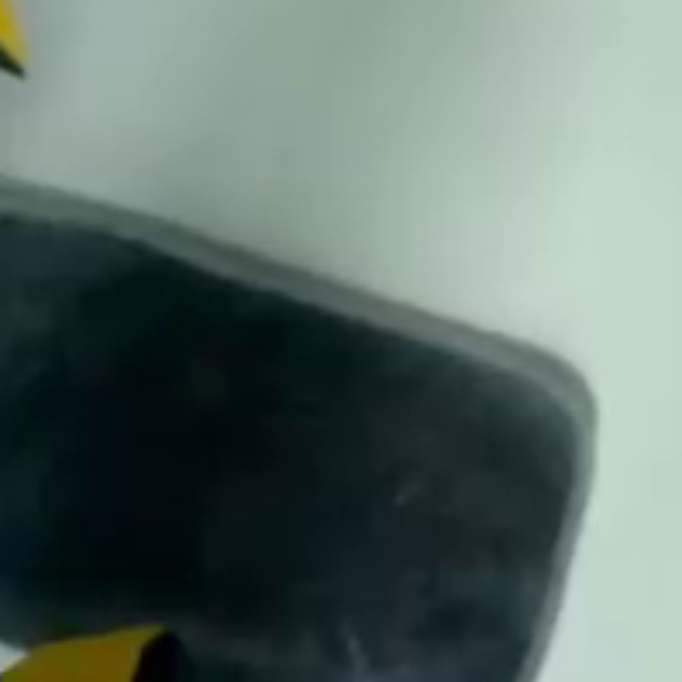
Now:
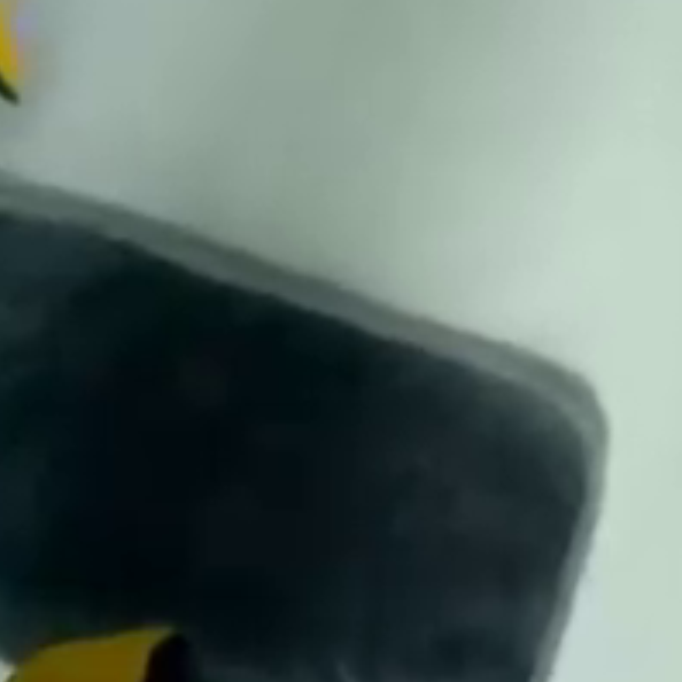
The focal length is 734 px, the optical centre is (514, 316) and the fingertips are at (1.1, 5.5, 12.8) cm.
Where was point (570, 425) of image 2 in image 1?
[561, 410]
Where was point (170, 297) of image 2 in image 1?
[177, 295]
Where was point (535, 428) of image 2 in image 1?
[526, 414]
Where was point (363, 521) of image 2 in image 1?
[361, 504]
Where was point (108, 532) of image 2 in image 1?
[119, 519]
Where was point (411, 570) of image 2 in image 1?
[409, 550]
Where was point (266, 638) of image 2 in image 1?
[273, 615]
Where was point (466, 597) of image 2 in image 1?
[464, 575]
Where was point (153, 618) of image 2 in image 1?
[150, 612]
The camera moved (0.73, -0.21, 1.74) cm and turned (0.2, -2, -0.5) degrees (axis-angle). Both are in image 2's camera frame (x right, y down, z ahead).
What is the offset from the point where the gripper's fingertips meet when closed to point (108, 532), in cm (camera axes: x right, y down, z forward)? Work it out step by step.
Match in image 1: (119, 519)
Lens distortion: too large to triangulate
Depth by eye ≈ 23.0 cm
Right of the camera ≈ -14.8 cm
Down from the camera ≈ 7.9 cm
From the fingertips = (right, down, depth) − fingertips = (-14.8, 7.9, 23.0) − (1.1, 5.5, 12.8) = (-15.9, 2.4, 10.2) cm
Would closing now pinch that exact spot? no
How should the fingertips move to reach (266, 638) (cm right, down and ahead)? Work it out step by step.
Match in image 1: (273, 615)
Lens distortion: too large to triangulate
Depth by eye ≈ 23.4 cm
Right of the camera ≈ -8.9 cm
Down from the camera ≈ 11.5 cm
From the fingertips = (right, down, depth) − fingertips = (-8.9, 11.5, 23.4) − (1.1, 5.5, 12.8) = (-10.0, 6.0, 10.6) cm
Would closing now pinch that exact spot? no
